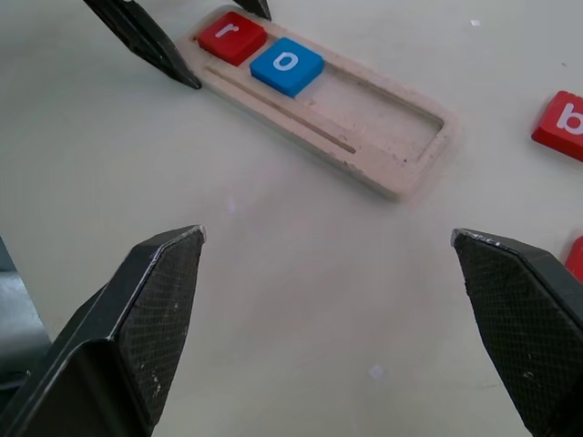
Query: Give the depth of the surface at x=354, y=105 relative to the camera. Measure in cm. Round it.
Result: 20 cm
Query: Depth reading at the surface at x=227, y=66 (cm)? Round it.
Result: 21 cm
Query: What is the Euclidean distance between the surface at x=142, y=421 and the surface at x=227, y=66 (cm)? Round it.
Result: 20 cm
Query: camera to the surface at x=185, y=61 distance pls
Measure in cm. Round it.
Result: 22 cm
